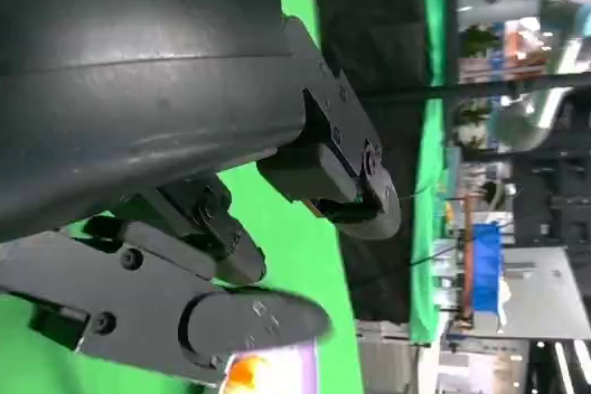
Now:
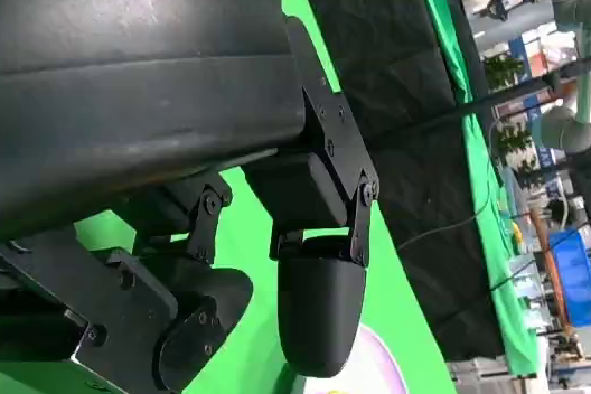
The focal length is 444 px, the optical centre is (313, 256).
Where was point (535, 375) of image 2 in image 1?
[429, 345]
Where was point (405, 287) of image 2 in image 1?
[335, 254]
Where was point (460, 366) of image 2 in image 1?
[367, 325]
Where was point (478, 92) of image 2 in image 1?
[447, 75]
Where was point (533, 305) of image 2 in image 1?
[444, 283]
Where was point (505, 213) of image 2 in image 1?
[442, 194]
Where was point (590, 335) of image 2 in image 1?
[484, 318]
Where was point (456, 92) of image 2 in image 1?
[426, 72]
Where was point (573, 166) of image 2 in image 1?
[514, 159]
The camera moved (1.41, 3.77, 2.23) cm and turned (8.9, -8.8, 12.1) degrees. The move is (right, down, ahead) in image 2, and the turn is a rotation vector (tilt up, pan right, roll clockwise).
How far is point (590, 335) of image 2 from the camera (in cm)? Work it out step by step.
Match in image 1: (484, 318)
Lens distortion: small
Without the rotation = (484, 318) rotated by (-8.9, 8.8, -12.1) degrees = (592, 348)
Shift in y = 348 - 335 = 13 px
Pixels from centre = 348 - 256 = 92 px
Depth = (focal length * move down - pixels from centre * move ahead) / shift = (444 * 3.77 - 92 * 2.23) / 13 = (1673.88 - 205.16) / 13 = 1468.72 / 13 = 113.0 cm
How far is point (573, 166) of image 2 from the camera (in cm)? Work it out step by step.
Match in image 1: (514, 159)
Lens distortion: small
Without the rotation = (514, 159) rotated by (-8.9, 8.8, -12.1) degrees = (575, 175)
Shift in y = 175 - 166 = 9 px, too small to triangulate
Depth ≈ 231.3 cm
